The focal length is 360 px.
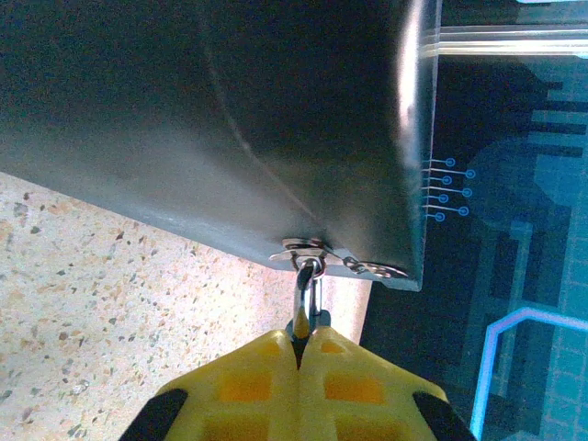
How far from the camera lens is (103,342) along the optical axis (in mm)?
113

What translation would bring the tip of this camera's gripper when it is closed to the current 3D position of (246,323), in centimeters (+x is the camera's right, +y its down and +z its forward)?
(-2.8, 2.5, 11.2)

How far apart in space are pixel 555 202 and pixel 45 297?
29.22 inches

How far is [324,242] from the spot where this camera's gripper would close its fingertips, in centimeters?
3.0

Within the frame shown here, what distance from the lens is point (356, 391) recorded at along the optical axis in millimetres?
71

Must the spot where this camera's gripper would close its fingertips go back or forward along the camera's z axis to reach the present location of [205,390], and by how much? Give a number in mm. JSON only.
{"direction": "back", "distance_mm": 31}

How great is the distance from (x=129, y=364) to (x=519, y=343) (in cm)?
65.6

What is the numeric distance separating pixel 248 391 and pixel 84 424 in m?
0.077

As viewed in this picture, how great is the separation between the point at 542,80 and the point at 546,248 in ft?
1.049

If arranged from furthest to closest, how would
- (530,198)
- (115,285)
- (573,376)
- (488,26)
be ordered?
1. (488,26)
2. (530,198)
3. (573,376)
4. (115,285)

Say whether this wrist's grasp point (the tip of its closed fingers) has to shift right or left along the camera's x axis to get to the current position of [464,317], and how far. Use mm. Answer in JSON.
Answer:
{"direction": "right", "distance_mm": 300}

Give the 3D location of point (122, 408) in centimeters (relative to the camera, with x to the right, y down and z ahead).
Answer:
(-6.1, 6.7, 12.6)

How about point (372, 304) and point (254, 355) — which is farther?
point (372, 304)

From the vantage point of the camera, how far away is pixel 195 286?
15.3 centimetres

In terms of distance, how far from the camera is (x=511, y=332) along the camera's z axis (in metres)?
0.599

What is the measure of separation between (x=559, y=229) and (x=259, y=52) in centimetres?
73.1

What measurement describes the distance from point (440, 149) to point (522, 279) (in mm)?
281

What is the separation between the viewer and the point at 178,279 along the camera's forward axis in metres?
0.143

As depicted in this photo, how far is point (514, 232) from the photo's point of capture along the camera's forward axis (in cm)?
62.9

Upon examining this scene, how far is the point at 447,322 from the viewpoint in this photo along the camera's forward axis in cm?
63.5

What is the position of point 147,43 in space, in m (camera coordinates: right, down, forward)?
(-0.018, -0.022, 0.043)

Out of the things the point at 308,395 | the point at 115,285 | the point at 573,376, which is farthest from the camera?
the point at 573,376

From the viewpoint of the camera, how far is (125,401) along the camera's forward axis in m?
0.127

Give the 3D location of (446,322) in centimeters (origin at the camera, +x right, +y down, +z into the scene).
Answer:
(27.4, 18.2, 63.6)

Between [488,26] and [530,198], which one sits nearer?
[530,198]

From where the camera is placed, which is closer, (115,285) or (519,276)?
(115,285)

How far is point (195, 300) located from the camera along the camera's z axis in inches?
6.12
